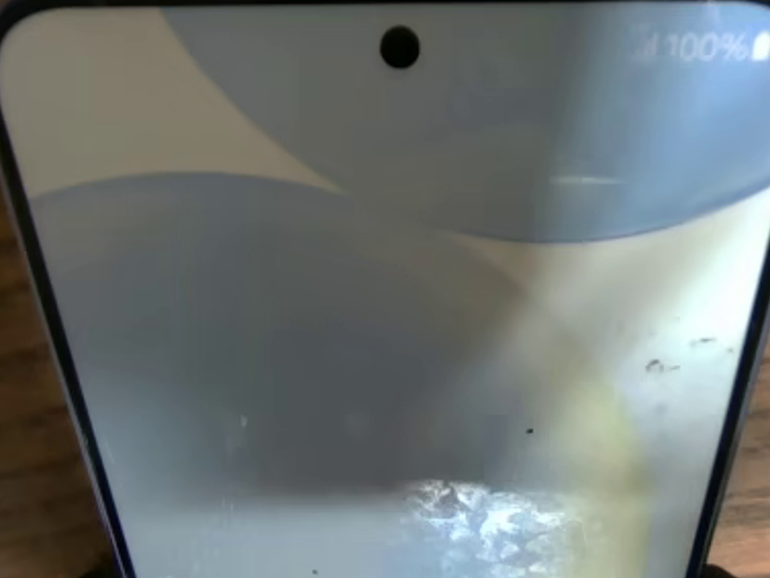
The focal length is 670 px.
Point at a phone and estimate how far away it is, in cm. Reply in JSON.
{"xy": [407, 211], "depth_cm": 6.3}
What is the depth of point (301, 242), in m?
0.06
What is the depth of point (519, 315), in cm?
6.8
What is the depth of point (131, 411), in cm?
7.2
